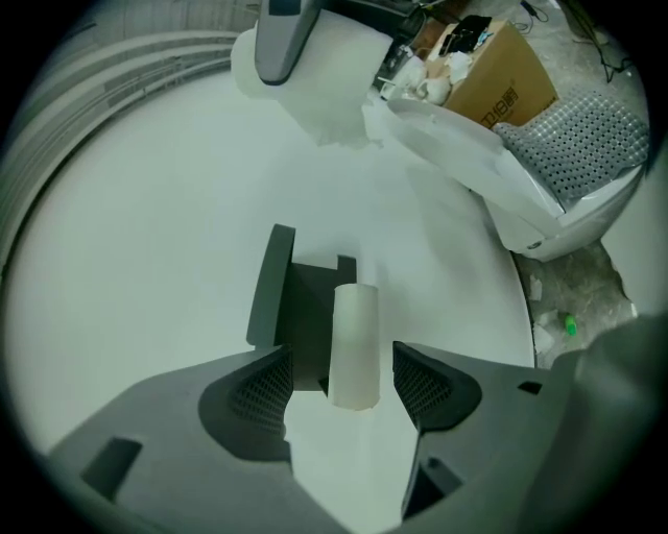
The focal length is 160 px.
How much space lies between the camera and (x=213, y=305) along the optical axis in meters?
0.170

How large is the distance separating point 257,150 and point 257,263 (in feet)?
0.985

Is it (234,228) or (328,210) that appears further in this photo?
(328,210)

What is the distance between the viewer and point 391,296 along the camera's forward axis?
23.9cm

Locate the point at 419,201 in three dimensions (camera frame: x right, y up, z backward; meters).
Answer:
(0.184, 0.143, -0.314)

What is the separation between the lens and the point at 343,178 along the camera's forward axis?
0.314m

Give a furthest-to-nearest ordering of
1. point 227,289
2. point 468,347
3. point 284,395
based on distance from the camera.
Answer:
point 468,347 > point 227,289 > point 284,395

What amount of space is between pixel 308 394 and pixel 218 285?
18.2 centimetres

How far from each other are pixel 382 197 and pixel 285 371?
328mm

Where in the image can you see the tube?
(356, 334)

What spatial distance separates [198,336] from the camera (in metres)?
0.150

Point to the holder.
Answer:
[297,313]

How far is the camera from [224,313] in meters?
0.171

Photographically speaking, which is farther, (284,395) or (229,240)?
(229,240)

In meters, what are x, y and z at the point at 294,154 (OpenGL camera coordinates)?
(-0.099, 0.263, -0.321)

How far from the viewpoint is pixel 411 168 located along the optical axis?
335 mm

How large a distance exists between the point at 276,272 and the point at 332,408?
0.183 meters

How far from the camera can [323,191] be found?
0.290 metres

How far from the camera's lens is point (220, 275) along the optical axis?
0.186 m
